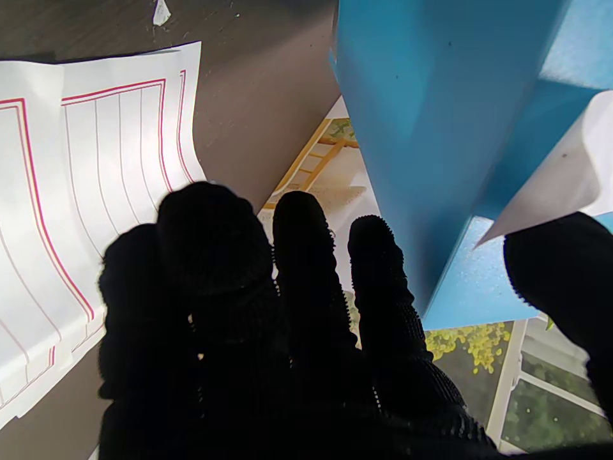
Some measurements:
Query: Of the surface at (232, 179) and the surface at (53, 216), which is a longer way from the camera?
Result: The surface at (232, 179).
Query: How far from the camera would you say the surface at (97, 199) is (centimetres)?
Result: 20.9 cm.
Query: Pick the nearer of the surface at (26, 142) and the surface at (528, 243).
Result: The surface at (528, 243).
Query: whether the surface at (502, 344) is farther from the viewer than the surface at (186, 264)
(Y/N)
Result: Y.
